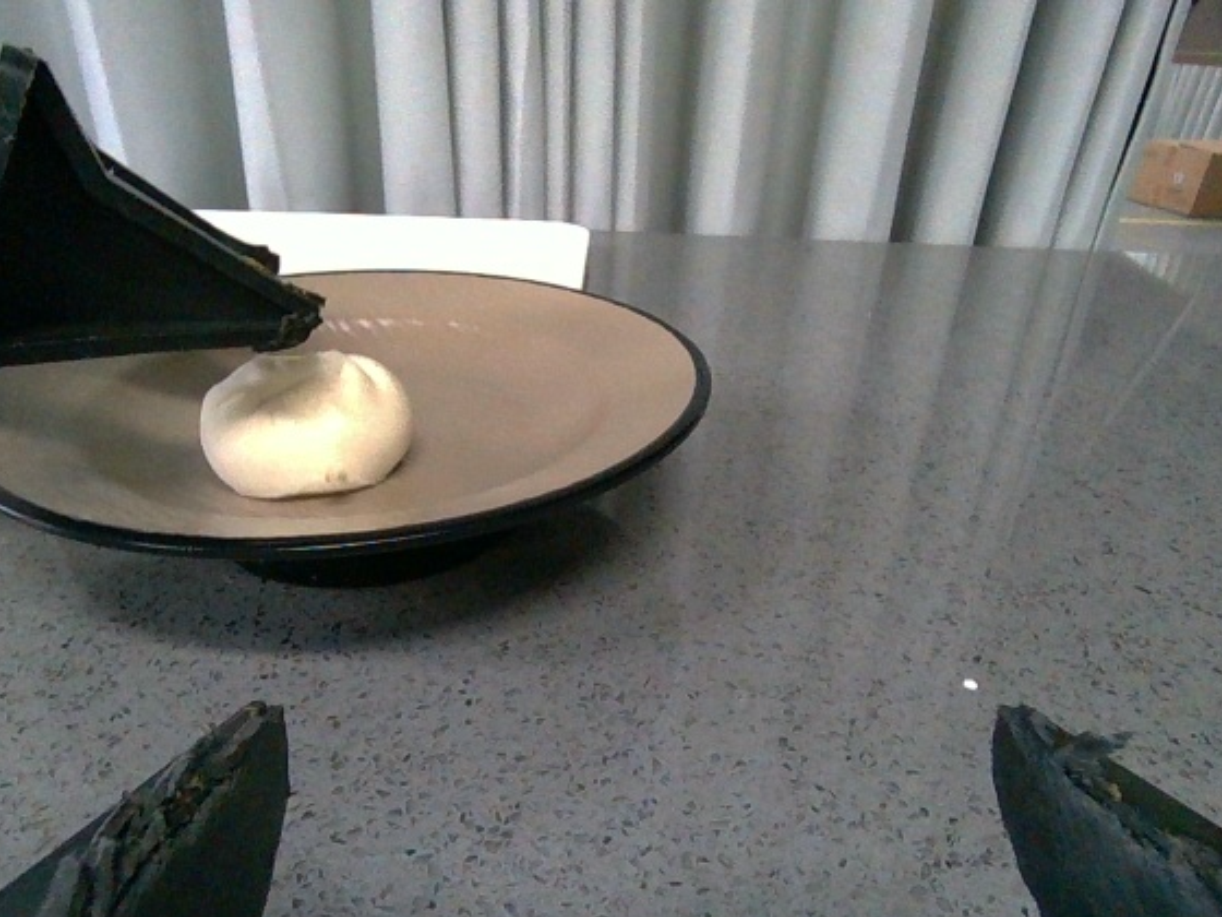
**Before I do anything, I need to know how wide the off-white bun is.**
4.1 cm

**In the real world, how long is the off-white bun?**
5.9 cm

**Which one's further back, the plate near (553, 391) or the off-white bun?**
the plate

